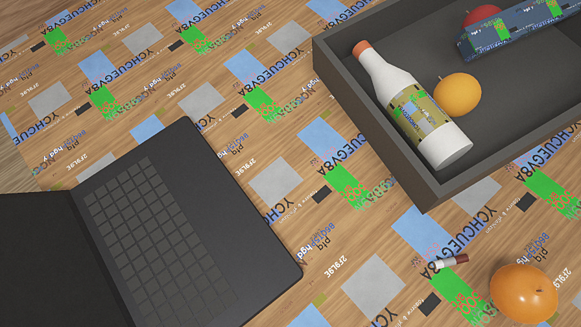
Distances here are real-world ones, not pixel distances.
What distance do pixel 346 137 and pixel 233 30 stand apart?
30.6 centimetres

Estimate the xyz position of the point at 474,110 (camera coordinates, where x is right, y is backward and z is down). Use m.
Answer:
(0.286, -0.540, -0.082)

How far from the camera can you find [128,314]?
45.3 cm

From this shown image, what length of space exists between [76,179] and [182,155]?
0.178 m

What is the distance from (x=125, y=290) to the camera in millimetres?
467

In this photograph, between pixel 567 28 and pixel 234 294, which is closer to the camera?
pixel 234 294

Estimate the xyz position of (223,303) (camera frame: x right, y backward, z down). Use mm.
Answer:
(-87, -450, 181)

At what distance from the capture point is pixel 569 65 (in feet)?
1.829

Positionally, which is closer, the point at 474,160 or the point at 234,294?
the point at 234,294

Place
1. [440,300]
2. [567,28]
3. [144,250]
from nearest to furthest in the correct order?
[440,300], [144,250], [567,28]

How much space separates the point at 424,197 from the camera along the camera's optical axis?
0.452m

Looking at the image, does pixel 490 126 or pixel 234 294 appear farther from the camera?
pixel 490 126

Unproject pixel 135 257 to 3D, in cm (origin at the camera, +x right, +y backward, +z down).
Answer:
(-21.5, -48.3, 13.0)

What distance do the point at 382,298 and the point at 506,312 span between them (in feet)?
0.450

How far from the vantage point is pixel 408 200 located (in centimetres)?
49.5

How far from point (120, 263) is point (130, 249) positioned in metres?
0.022

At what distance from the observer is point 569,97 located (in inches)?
21.05

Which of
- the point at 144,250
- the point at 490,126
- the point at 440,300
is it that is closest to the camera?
the point at 440,300

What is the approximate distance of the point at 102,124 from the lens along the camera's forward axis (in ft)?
1.946

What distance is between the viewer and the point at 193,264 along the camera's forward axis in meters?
0.473

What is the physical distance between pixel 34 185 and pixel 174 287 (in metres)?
1.586

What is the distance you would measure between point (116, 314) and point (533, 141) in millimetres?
570

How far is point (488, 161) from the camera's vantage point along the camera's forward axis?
1.411ft
